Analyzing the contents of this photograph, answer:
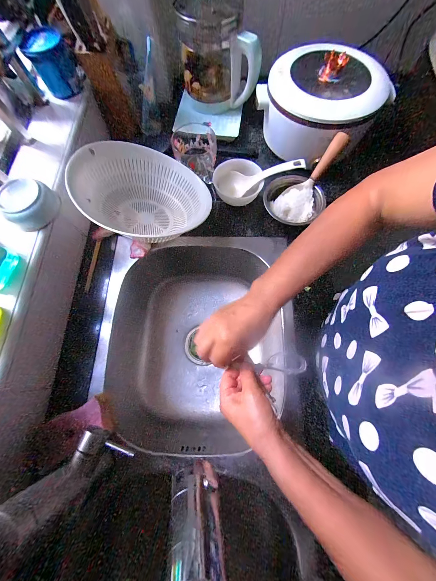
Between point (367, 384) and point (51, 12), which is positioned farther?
point (51, 12)

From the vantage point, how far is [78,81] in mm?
509

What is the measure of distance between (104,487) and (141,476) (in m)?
0.053

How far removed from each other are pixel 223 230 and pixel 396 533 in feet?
1.727

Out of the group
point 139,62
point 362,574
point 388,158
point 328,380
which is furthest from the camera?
point 139,62

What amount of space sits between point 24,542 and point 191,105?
867mm

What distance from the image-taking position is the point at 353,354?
0.875ft

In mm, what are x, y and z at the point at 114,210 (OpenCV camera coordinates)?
(-230, -178, 482)

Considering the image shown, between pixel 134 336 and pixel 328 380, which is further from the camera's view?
pixel 134 336

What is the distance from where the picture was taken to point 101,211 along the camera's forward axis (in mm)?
460

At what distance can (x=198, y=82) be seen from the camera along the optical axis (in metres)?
0.562

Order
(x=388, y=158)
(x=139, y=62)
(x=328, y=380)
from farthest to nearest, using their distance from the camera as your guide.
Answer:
1. (x=139, y=62)
2. (x=388, y=158)
3. (x=328, y=380)

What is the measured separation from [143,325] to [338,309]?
46.6 cm

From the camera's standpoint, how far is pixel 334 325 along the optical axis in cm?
32.8

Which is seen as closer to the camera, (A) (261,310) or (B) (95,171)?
(A) (261,310)

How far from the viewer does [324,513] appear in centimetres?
22.9

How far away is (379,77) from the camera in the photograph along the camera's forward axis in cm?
46.9

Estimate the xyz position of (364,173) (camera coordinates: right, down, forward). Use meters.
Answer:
(0.321, -0.257, 0.477)

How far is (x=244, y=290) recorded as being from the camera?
0.626 metres

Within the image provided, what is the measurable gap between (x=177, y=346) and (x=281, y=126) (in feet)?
2.080

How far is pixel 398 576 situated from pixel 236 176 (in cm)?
63.8

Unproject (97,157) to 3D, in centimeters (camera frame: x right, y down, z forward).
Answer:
(-25.6, -28.2, 46.2)

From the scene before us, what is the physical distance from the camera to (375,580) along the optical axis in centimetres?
20.0
